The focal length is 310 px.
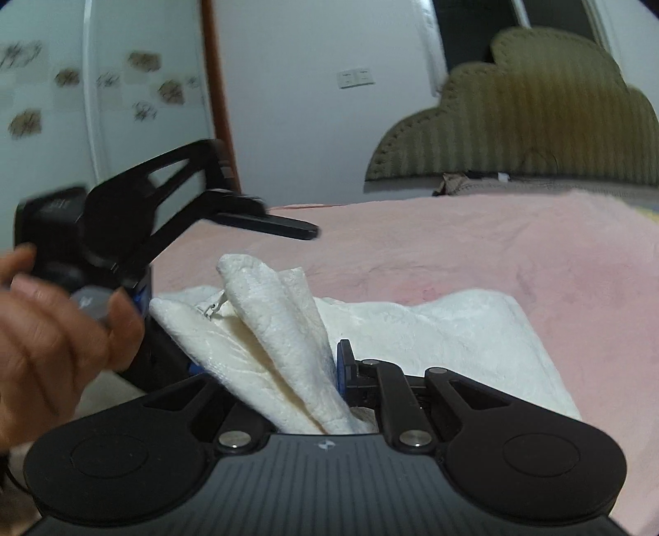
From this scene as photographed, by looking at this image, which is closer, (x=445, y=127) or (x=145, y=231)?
(x=145, y=231)

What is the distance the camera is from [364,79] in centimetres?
123.1

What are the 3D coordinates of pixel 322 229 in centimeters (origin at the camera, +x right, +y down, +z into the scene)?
(-1.0, -8.8, 55.4)

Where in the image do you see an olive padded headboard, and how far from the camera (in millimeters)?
(536, 124), 1009 millimeters

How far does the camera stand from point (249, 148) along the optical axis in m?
1.514

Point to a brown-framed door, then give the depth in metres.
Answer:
(214, 83), 1.360 metres

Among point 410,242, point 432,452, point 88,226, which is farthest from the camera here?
point 410,242

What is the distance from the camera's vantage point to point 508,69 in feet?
3.121

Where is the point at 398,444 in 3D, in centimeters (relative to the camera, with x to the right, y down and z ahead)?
(1.5, 3.4, 5.6)

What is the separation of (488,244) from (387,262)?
14.8 cm

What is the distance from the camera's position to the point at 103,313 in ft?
0.383

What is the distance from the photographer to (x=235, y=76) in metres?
1.364

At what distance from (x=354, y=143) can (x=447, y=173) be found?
1.519 feet

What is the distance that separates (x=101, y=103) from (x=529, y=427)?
4.347ft

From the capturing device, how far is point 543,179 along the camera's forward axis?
106.7 cm

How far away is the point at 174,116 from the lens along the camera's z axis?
1168 mm

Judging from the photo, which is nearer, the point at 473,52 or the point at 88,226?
the point at 88,226

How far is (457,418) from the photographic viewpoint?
0.205 ft

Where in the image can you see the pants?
(268, 322)

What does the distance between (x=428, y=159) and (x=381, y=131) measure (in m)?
0.260
